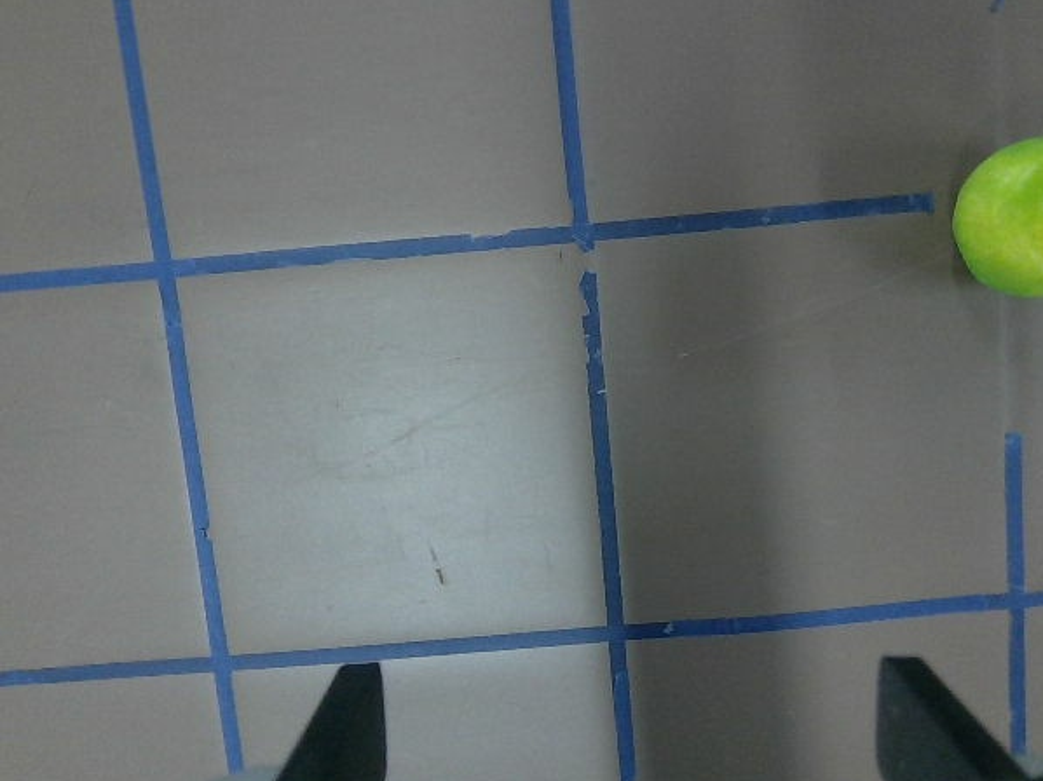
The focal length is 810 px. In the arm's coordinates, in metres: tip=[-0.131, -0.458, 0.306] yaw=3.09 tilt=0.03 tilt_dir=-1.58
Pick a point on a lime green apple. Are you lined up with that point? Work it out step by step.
Lime green apple: pixel (1036, 204)
Where the gripper would land: (589, 440)
Gap right in the image ≈ 0.215 m
Gap up in the image ≈ 0.121 m
Image right, in the arm's axes = (cos(yaw), sin(yaw)) = (cos(3.09), sin(3.09)) = (-0.999, 0.052)
Image up, in the arm's axes = (-sin(yaw), cos(yaw)) = (-0.052, -0.999)
Move = gap right × image right + gap up × image up = 0.215 × (-0.999, 0.052) + 0.121 × (-0.052, -0.999) = (-0.221, -0.110) m
New position = tip + move = (-0.131, -0.458) + (-0.221, -0.110) = (-0.352, -0.568) m
Length of the move = √((-0.221)² + (-0.110)²) = 0.247 m
Lined up (within 0.02 m)? 0.247 ≥ 0.02, so no
